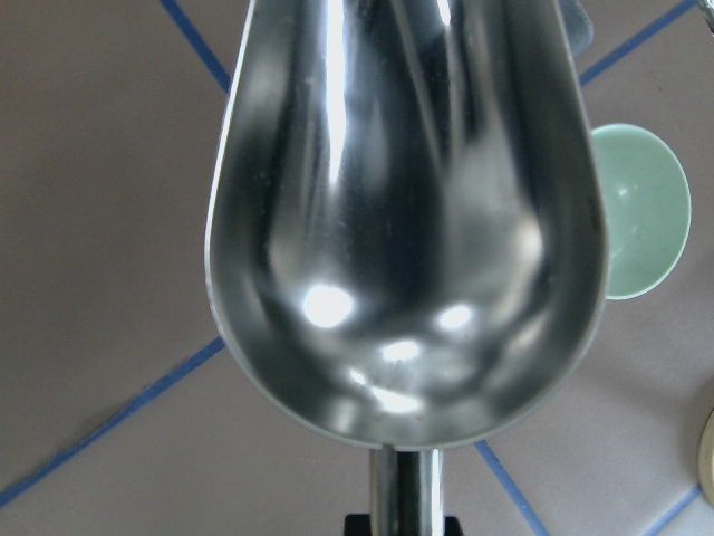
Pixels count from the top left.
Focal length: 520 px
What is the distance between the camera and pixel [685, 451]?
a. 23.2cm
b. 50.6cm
b.
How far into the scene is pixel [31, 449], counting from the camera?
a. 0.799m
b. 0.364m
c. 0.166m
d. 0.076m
b.
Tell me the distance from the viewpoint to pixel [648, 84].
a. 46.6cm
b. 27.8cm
a.
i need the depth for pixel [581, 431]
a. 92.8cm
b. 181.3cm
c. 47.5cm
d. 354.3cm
c.
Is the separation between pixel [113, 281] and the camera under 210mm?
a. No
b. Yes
a.
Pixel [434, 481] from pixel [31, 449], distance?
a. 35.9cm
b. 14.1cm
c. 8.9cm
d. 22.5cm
a.
